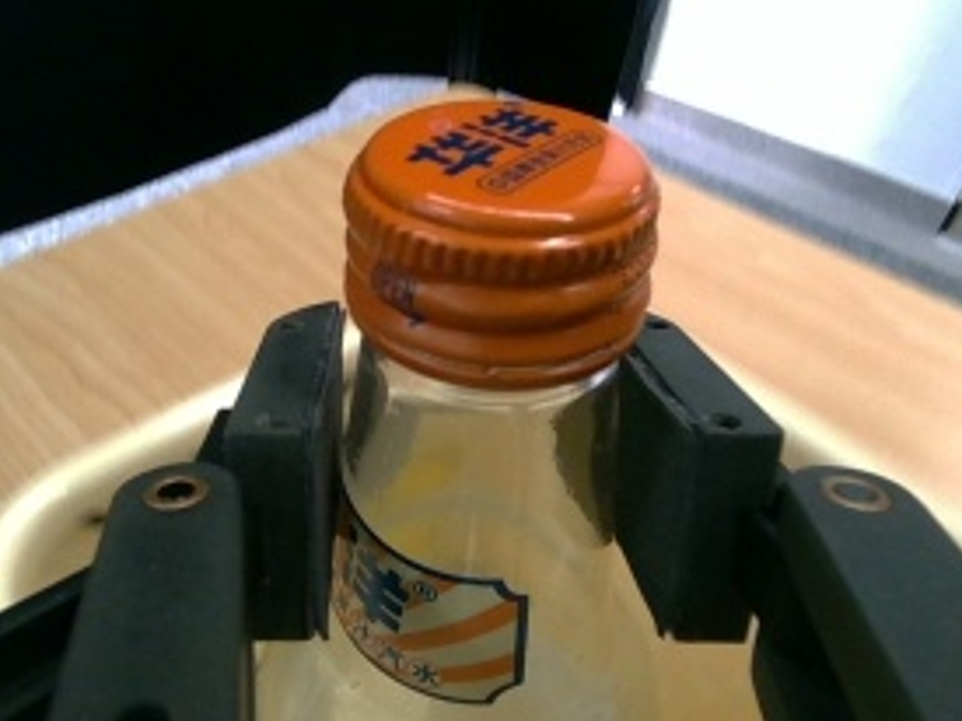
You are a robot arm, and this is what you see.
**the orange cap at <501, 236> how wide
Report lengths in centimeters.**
Approximately 3.0 centimeters.

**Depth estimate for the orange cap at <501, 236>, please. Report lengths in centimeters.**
Approximately 6.6 centimeters.

